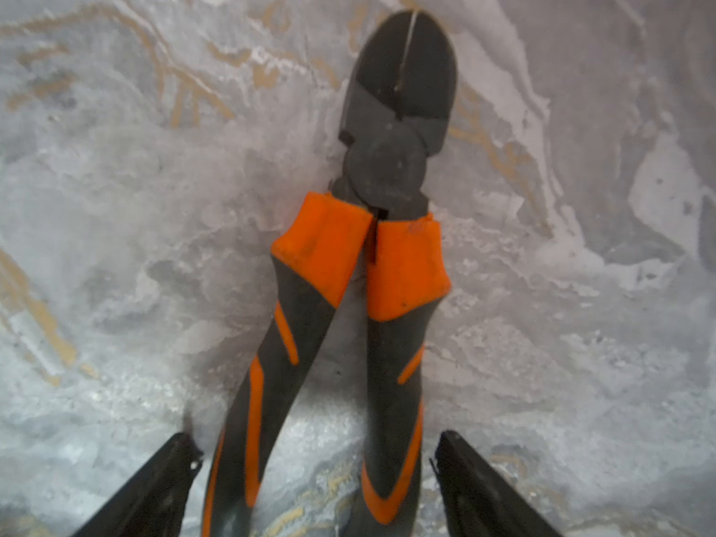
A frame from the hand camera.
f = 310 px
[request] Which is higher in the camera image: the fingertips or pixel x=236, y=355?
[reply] In the camera image, pixel x=236, y=355 appears higher than the fingertips.
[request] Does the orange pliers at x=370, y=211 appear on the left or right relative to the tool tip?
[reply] In this image, the orange pliers at x=370, y=211 sits on the gripper's right.
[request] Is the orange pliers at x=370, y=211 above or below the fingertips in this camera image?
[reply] In the camera image, the orange pliers at x=370, y=211 is above the fingertips.
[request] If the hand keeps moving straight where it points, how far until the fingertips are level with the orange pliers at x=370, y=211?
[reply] The gripper's remaining advance to be level with the orange pliers at x=370, y=211 is 0.7 centimeters.
